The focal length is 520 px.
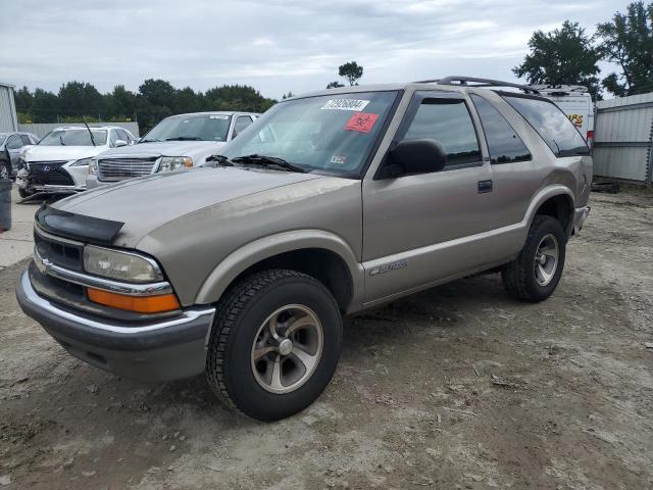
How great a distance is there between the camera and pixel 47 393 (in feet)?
10.8

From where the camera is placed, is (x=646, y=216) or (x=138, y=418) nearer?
(x=138, y=418)

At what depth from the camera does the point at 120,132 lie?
45.8 feet

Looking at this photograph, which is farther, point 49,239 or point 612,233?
point 612,233

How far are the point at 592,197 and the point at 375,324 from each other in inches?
394

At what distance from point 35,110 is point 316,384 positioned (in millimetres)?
82833

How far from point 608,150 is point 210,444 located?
588 inches

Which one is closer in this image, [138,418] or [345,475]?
[345,475]

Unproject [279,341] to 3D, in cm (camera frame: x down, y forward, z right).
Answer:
(52, 282, -26)

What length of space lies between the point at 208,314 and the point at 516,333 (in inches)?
105

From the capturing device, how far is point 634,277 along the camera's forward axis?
18.5 feet

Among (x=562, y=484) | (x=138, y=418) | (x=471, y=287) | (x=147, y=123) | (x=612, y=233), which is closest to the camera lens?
(x=562, y=484)

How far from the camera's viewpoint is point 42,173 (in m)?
10.9

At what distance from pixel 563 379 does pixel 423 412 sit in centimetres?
105

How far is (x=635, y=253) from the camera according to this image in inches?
264

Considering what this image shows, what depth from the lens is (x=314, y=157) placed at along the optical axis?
3338mm

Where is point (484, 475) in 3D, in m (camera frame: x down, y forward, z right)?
(1.09, 2.47, 0.74)

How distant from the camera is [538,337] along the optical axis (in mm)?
4047

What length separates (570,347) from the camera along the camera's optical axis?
152 inches

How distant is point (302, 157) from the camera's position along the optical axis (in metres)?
3.38

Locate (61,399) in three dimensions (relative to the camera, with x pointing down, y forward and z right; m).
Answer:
(0.95, 3.20, -1.62)

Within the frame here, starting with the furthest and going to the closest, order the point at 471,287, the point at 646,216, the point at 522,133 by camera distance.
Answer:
the point at 646,216
the point at 471,287
the point at 522,133

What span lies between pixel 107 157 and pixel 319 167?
584cm
